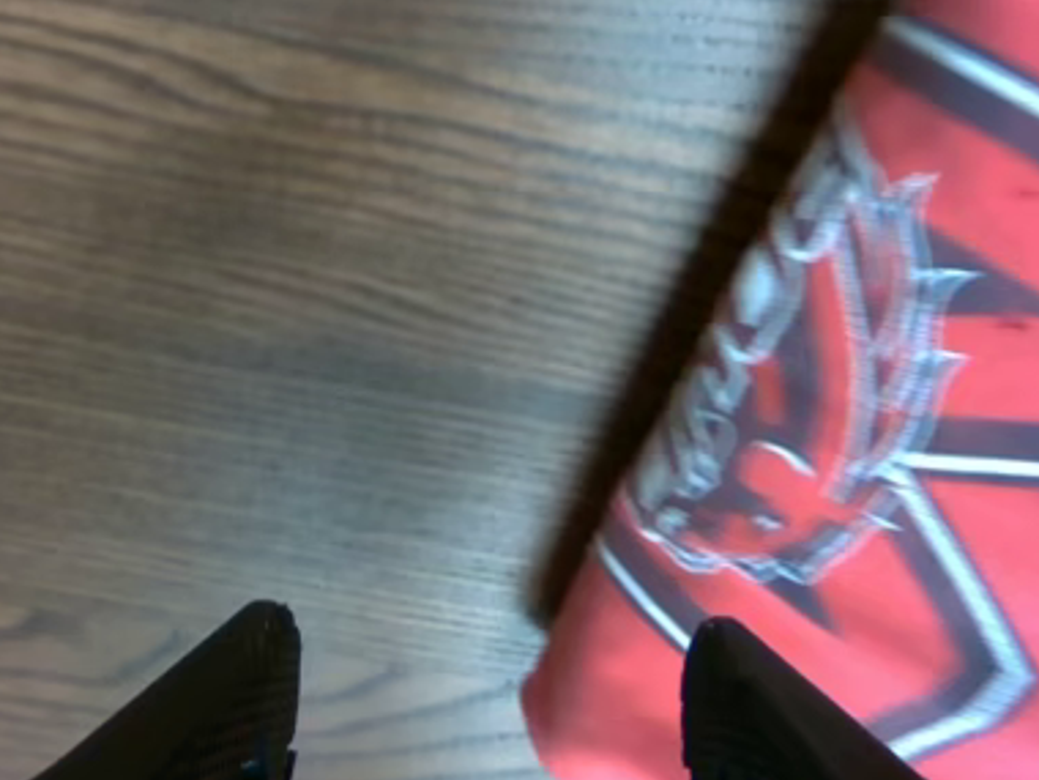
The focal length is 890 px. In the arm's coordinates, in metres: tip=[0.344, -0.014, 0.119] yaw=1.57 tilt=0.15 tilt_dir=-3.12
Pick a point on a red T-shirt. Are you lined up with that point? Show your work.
Red T-shirt: at (1002, 472)
Going straight down, the gripper lands at: (497, 315)
Error right in the picture ≈ 0.098 m
Error up in the picture ≈ -0.016 m
Picture right, in the arm's axes = (cos(yaw), sin(yaw)) = (cos(1.57), sin(1.57)) = (0.001, 1.000)
Picture up, in the arm's axes = (-sin(yaw), cos(yaw)) = (-1.000, 0.001)
Move = error right × picture right + error up × picture up = 0.098 × (0.001, 1.000) + (-0.016) × (-1.000, 0.001) = (0.016, 0.098) m
Target = tip + move = (0.344, -0.014) + (0.016, 0.098) = (0.360, 0.084) m
Distance to move = √(0.016² + 0.098²) = 0.099 m
Lined up (within 0.02 m)? 0.099 ≥ 0.02, so no
